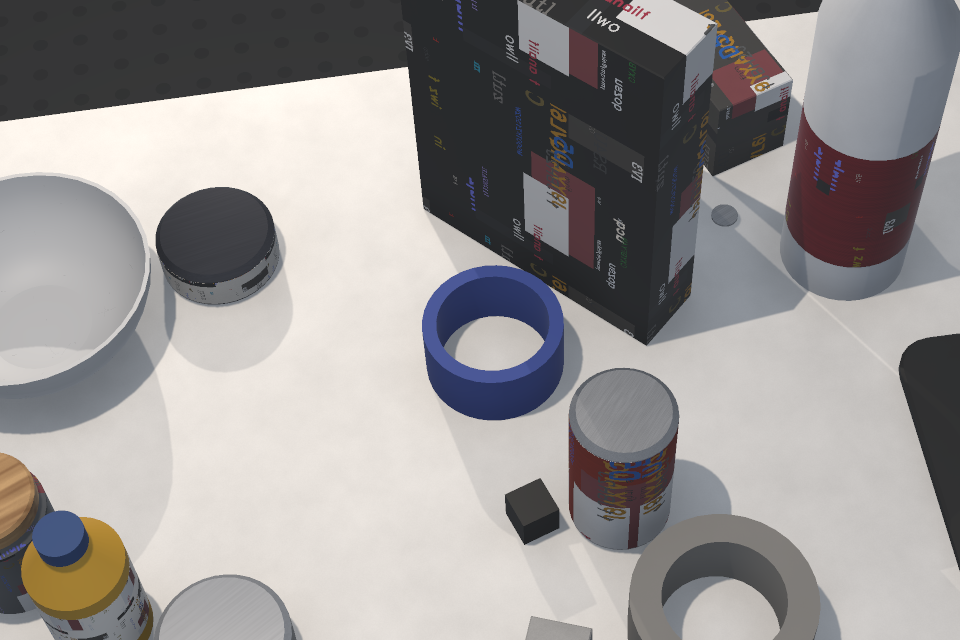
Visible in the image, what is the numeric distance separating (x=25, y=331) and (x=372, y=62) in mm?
1197

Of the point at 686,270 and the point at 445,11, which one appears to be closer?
the point at 445,11

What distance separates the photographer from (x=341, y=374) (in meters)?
1.232

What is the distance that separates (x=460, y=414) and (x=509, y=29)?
27.7cm

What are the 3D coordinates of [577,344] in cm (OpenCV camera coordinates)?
(6.8, 1.7, 123.8)

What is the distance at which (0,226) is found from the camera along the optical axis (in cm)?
127.5

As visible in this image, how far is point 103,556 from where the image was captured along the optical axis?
1.048 meters

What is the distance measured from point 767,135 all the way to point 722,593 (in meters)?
0.362

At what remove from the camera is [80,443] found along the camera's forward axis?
1.209 metres

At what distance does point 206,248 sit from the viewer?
1.254m

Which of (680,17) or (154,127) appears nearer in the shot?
(680,17)

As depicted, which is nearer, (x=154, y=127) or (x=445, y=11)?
(x=445, y=11)

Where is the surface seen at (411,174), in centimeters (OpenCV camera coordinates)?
(-5.1, -10.9, 132.9)

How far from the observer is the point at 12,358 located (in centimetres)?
124.6

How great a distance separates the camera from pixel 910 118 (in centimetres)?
109.0

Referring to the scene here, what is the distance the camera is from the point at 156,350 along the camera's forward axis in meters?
1.250

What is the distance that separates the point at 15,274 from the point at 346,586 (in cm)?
35.1
